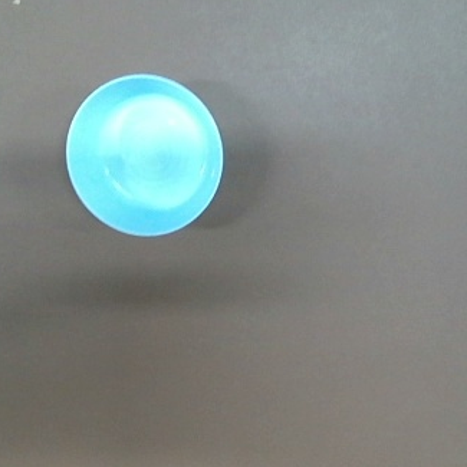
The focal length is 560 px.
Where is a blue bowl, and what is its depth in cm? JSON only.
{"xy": [145, 157], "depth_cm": 46.5}
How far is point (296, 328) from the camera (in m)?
0.506
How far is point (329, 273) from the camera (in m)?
0.487
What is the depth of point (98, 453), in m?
0.561
